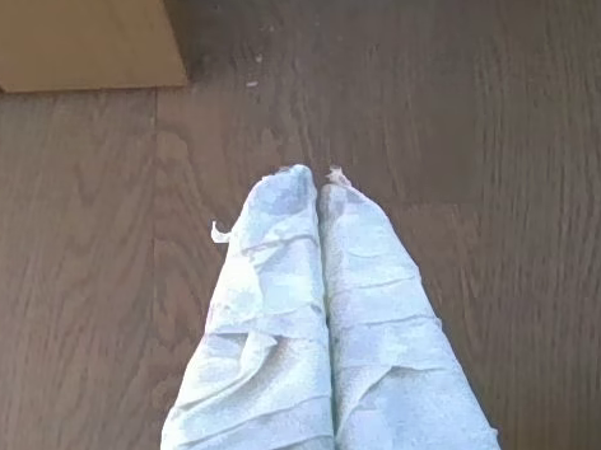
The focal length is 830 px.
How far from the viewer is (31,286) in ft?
2.187

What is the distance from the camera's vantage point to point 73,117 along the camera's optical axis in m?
0.687

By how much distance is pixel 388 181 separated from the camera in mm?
691

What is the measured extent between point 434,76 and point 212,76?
187 millimetres

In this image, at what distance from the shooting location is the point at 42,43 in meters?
0.571

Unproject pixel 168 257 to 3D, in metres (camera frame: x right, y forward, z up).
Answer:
(-0.110, 0.676, -0.027)

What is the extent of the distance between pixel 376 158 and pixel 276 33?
136 mm

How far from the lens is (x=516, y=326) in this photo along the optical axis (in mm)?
680

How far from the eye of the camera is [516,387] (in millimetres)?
674

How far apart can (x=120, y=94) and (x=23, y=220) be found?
0.438ft

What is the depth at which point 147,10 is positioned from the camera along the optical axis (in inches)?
20.93

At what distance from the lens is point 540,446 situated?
668 millimetres

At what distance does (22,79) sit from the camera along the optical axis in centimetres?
63.6

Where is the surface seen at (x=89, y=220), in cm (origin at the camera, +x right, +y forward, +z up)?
(-17.7, 67.7, 0.4)

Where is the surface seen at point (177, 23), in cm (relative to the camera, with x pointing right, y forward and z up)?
(-9.0, 59.3, 14.5)

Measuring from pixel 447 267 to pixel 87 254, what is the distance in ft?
0.969

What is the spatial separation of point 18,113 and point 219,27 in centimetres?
18.6

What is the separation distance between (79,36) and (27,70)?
7.7 centimetres
